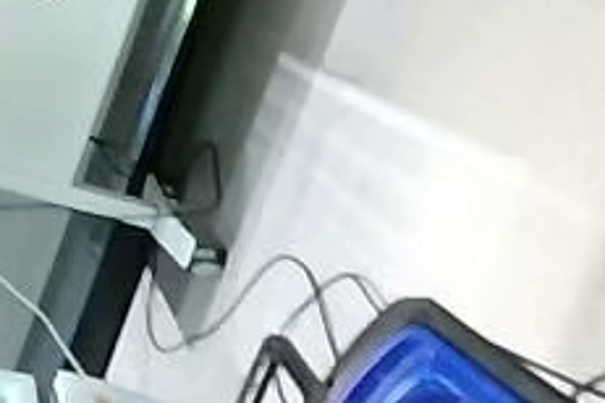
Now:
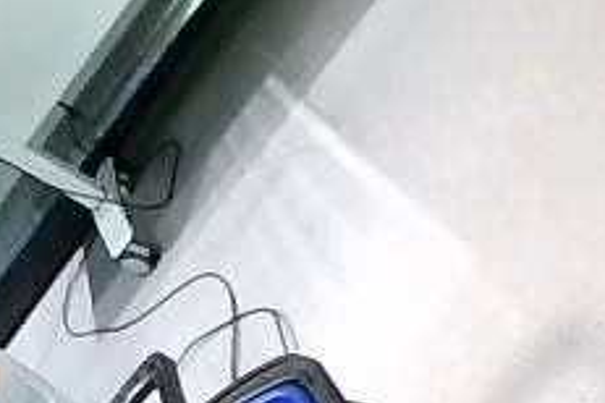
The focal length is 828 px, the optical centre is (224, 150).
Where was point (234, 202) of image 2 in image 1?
[281, 183]
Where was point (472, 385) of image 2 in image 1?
[562, 289]
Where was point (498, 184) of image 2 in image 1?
[531, 95]
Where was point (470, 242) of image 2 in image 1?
[520, 157]
